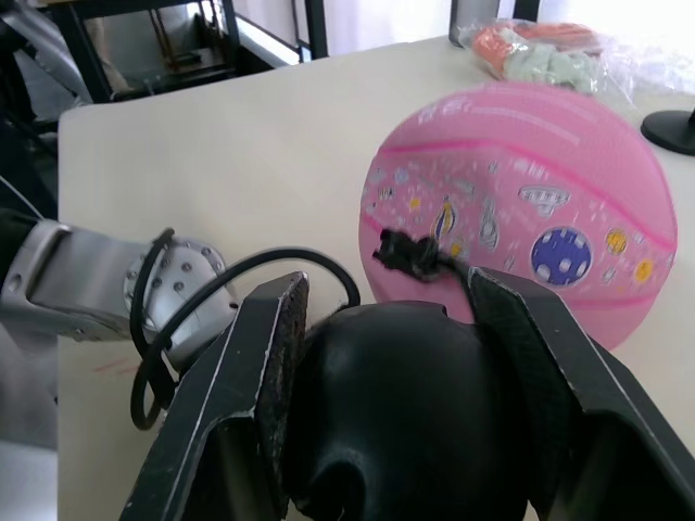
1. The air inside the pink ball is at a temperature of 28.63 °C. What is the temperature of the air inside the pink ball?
28.63 °C
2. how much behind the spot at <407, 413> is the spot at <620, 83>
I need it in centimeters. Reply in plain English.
The gap is 45.3 cm.
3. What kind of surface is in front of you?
A pale tabletop
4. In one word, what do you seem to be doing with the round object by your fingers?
Grasping
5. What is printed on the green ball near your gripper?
The ball is pink rather than green, and it has space-themed pictures such as planets and a rocket.
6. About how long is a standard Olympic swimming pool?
50 metres
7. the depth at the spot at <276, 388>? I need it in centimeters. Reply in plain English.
That's 6.5 cm.
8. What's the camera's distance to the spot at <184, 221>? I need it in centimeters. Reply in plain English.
Estimated at 43.0 cm.
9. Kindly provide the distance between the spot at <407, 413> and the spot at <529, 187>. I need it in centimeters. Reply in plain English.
Roughly 16.1 cm.
